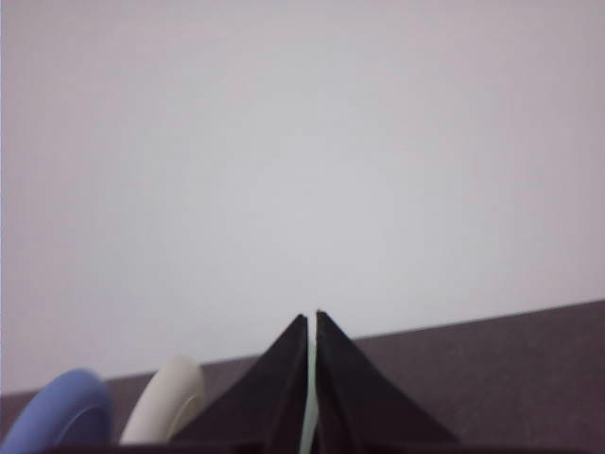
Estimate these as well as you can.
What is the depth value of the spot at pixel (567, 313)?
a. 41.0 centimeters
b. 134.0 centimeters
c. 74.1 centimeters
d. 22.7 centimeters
c
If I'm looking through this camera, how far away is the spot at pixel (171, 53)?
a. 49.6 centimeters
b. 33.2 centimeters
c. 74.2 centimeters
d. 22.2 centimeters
c
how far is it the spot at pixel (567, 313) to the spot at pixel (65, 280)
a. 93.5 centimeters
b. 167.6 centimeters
a
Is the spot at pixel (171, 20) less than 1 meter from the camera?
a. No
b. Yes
b
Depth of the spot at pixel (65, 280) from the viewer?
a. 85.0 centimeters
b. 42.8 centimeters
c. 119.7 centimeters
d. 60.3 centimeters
a
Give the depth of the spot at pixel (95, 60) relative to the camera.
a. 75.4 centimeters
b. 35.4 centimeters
a
